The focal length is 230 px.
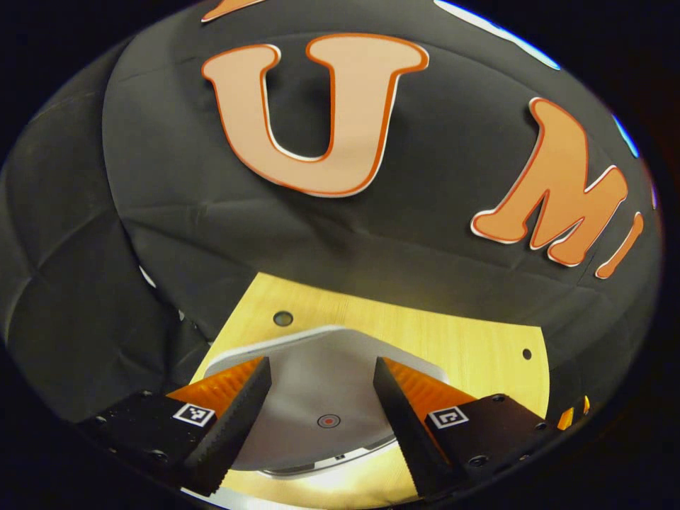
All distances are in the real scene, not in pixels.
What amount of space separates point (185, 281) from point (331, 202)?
23.06 inches

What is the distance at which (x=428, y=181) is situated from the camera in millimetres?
324

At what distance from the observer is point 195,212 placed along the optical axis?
442mm

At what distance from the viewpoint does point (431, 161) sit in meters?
0.295

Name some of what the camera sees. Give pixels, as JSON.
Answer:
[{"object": "lid", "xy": [322, 387]}]

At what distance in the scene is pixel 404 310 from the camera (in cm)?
68.6

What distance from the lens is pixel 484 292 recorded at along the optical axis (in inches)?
20.41

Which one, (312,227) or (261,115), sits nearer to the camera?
(261,115)

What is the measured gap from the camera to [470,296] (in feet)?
1.814

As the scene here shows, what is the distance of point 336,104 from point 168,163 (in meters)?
0.373

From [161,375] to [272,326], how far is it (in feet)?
1.953

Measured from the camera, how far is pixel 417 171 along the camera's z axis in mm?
315

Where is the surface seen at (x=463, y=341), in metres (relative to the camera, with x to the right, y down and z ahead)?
(0.405, 0.310, 0.609)

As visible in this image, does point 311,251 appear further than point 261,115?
Yes

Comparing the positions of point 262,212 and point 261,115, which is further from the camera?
point 262,212

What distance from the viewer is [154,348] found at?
55.9 centimetres

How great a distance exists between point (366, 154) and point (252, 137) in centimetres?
19.9

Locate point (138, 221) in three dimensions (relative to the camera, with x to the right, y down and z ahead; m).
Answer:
(-0.536, -0.108, 0.426)
